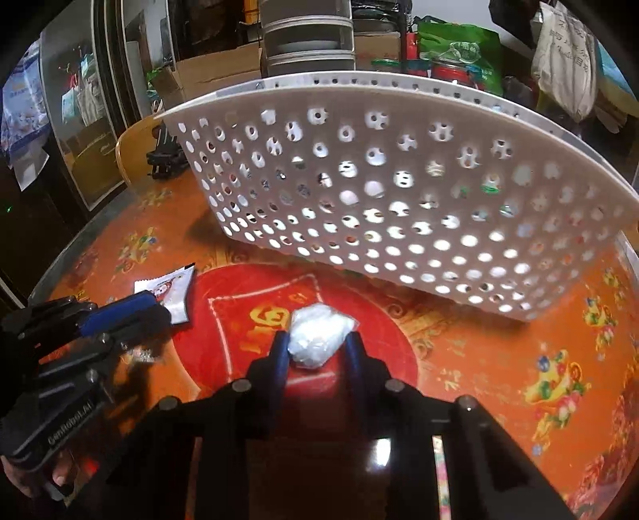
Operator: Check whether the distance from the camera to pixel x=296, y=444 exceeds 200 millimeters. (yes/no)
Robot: No
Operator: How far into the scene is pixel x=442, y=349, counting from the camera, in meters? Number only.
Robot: 0.135
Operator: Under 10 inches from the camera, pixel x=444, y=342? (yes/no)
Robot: Yes
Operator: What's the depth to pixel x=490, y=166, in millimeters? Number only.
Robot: 67
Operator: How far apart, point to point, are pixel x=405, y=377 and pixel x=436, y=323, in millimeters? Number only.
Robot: 43
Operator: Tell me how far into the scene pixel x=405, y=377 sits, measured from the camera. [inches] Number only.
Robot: 5.0
